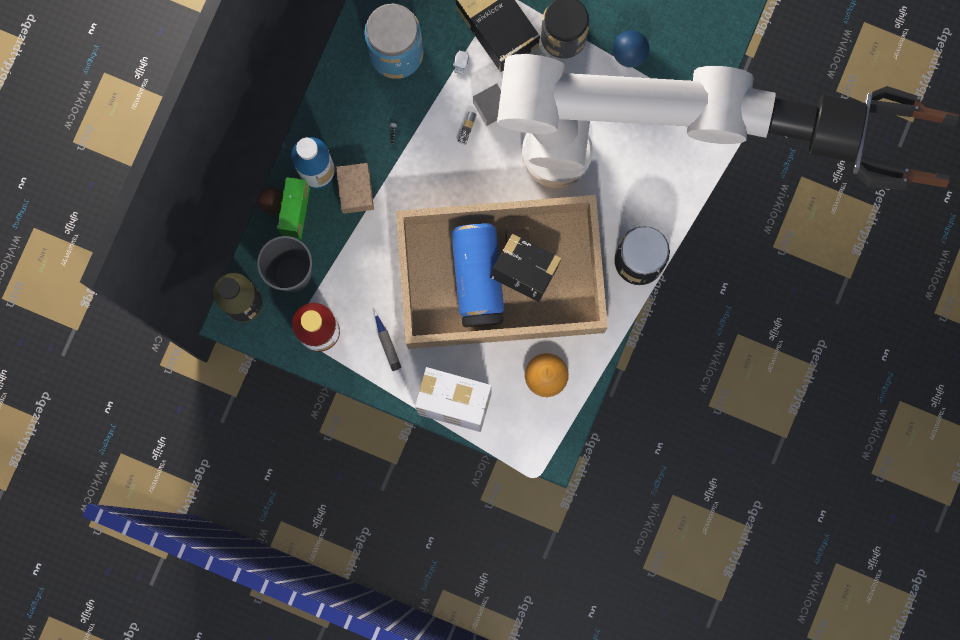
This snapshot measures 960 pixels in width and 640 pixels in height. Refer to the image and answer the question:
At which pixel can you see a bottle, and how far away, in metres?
(313,162), 2.743 metres

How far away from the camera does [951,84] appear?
3723 mm

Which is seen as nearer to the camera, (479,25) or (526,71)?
(526,71)

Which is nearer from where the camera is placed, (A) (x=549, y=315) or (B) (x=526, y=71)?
(B) (x=526, y=71)

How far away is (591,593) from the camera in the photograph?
360.6 cm

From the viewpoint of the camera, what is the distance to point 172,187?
2.817 m

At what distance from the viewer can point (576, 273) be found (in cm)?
286.3

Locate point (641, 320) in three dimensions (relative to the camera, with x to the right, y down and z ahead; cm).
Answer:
(31.6, 0.1, 366.9)

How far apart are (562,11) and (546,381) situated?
55.3cm

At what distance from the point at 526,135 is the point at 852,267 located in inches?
42.02

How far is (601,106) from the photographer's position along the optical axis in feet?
8.266

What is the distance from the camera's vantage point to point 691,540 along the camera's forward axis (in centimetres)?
361.7

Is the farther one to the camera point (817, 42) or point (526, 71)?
point (817, 42)

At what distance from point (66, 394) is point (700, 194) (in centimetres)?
142.3

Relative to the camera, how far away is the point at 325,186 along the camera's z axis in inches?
113.44

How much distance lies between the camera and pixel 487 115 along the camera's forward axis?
112.34 inches

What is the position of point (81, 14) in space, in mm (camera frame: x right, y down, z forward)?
(-796, -610, 3748)

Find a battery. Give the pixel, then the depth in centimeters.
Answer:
(467, 128), 288.0 centimeters

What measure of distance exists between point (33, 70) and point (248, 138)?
751 millimetres
